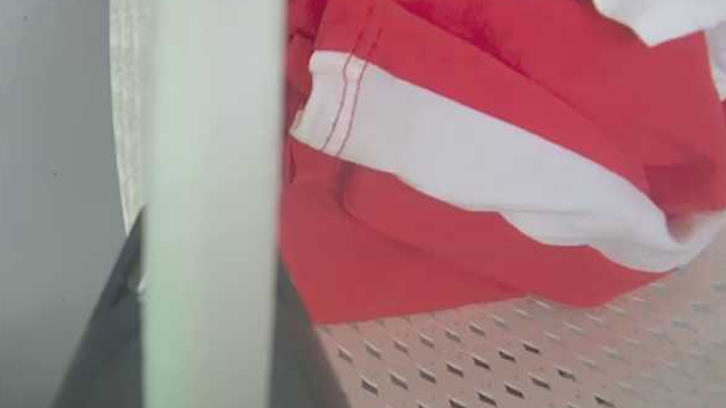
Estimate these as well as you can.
Query: If I'm looking through this camera, how far away is the spot at x=526, y=267? In millimetres, please. Use a full sentence.
Result: The spot at x=526, y=267 lies at roughly 259 millimetres from the camera.
Query: How much distance separates the camera from the spot at x=570, y=52? In millimetres, please. Use a full sentence.
Result: Measured from the camera, the spot at x=570, y=52 is 229 millimetres away.
Query: Range to the spot at x=342, y=91? In millimetres, please. Use a full sentence.
Result: The image puts the spot at x=342, y=91 at a depth of 199 millimetres.
Query: hey which is further back, the spot at x=596, y=208 or the spot at x=39, y=359
Use a full sentence.
Result: Between the spot at x=596, y=208 and the spot at x=39, y=359, the object deeper in the scene is the spot at x=39, y=359.
Query: How far off is the spot at x=429, y=58 from whoever took this picture? In millimetres, please. Use a full sentence.
Result: Seen from the camera, the spot at x=429, y=58 lies at a depth of 207 millimetres.
Query: Please estimate how far the spot at x=429, y=58 lies from the spot at x=526, y=267. In millimetres, please. Use a full sentence.
Result: The vector from the spot at x=429, y=58 to the spot at x=526, y=267 has a length of 98 millimetres.
Query: what depth is the spot at x=555, y=42 at
In millimetres, please. Use a full sentence.
Result: The camera sees the spot at x=555, y=42 at a depth of 228 millimetres.
Query: Calculate the distance from the spot at x=596, y=208 to the spot at x=555, y=42. In millimetres, please. Use a full sentence.
Result: Going straight from the spot at x=596, y=208 to the spot at x=555, y=42 covers 60 millimetres.
